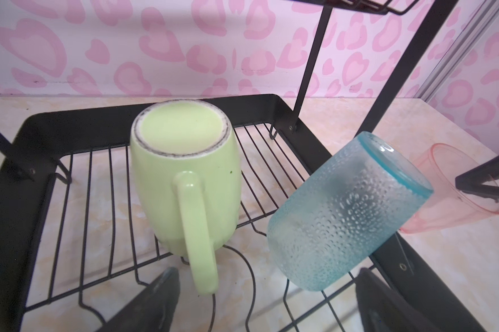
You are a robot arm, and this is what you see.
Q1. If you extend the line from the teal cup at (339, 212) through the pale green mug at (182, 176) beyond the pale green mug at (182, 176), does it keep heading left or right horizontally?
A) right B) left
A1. B

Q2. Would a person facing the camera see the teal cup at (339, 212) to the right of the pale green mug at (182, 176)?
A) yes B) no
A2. B

